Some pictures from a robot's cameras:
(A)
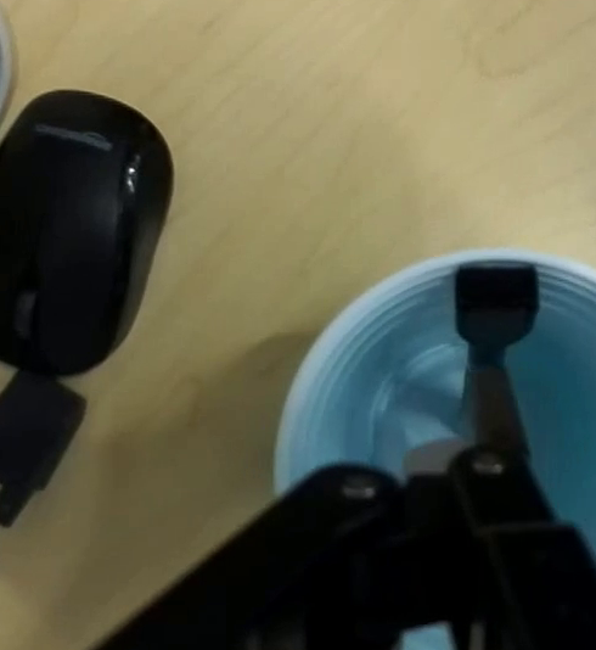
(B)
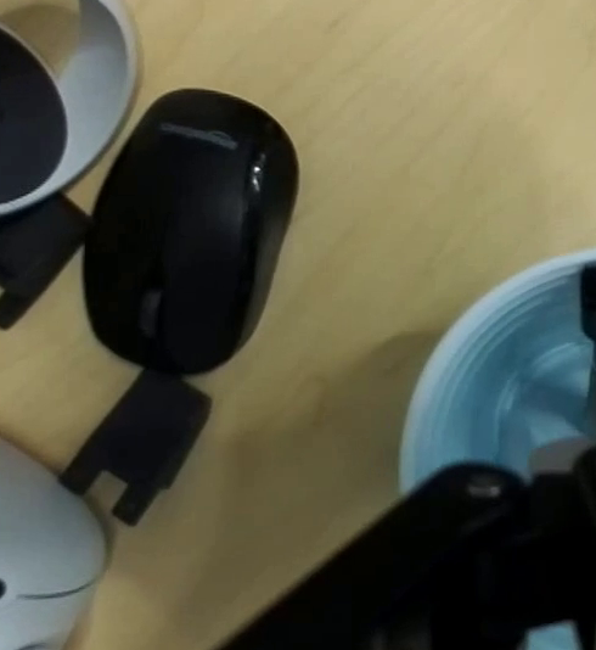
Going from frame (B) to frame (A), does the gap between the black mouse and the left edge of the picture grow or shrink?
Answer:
shrink
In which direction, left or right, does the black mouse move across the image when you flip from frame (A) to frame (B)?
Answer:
right
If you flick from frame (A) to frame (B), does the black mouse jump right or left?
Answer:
right
